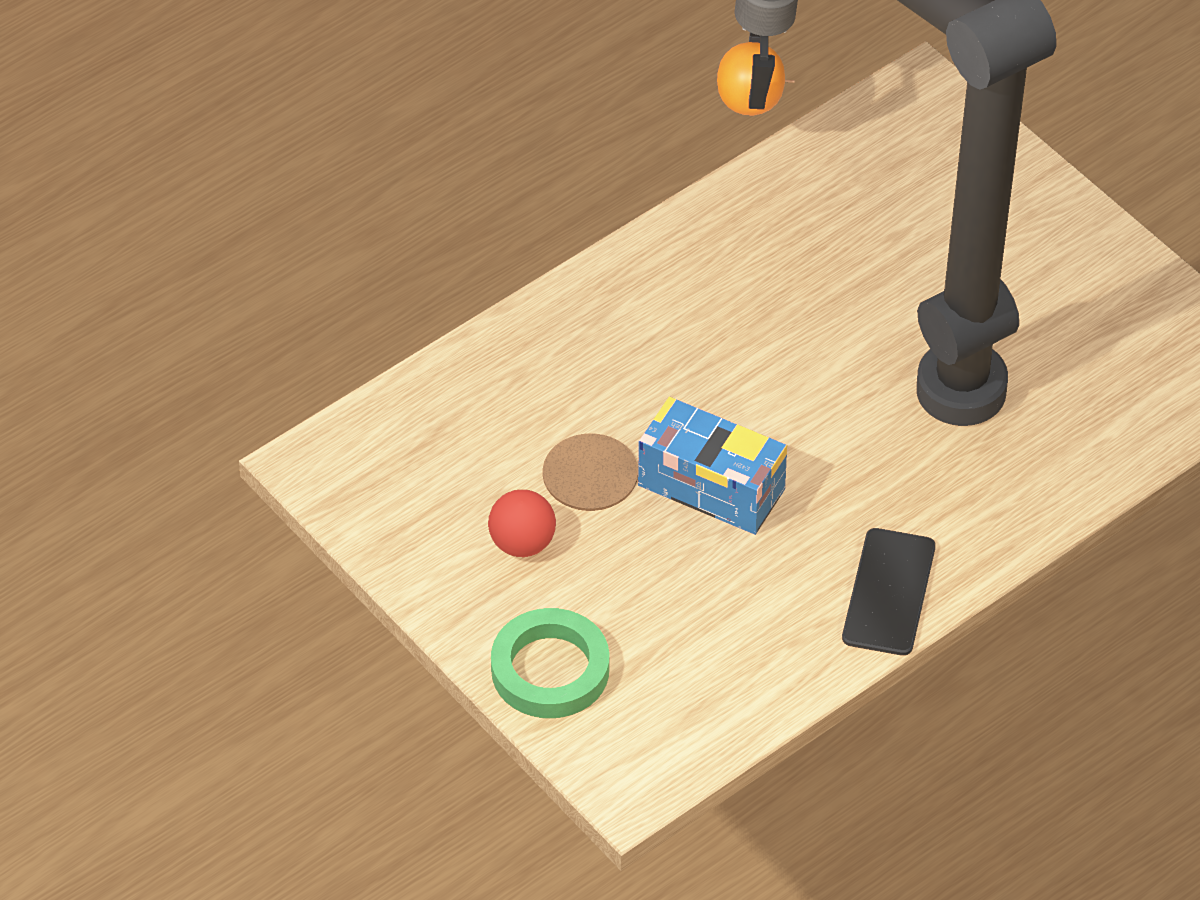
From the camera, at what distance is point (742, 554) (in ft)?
14.489

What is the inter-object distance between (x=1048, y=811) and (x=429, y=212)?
1.210 meters

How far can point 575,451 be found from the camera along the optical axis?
176.87 inches

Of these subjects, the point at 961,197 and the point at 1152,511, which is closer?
the point at 961,197

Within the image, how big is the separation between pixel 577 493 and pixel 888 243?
18.24 inches

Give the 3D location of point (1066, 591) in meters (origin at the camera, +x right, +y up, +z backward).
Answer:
(0.572, -0.174, -5.501)

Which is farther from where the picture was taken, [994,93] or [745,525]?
[745,525]

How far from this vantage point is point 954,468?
176.48 inches

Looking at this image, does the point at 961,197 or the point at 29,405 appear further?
the point at 29,405

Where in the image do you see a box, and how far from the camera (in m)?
(712,465), 4.393 m

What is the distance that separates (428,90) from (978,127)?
193.4cm

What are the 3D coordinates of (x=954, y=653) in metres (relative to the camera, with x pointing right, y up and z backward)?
(0.430, -0.247, -5.443)

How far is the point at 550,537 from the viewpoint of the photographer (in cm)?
438.8

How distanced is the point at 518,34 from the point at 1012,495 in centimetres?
181.5

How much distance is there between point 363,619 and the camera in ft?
17.971

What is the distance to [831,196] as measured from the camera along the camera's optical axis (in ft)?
15.450

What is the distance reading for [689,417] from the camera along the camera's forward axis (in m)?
4.431

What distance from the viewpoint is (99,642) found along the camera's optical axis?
5457mm
